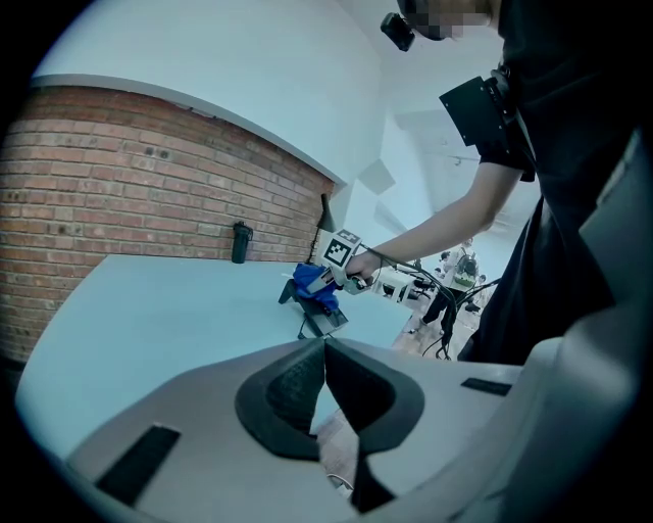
The spot at pixel (411, 240) lies at roughly thirty-four centimetres from the camera.
distance from the spot at pixel (227, 168) to the spot at pixel (224, 156) is roughly six centimetres
From the camera's viewpoint, the farther of the spot at pixel (421, 159) and the spot at pixel (224, 156) is the spot at pixel (421, 159).
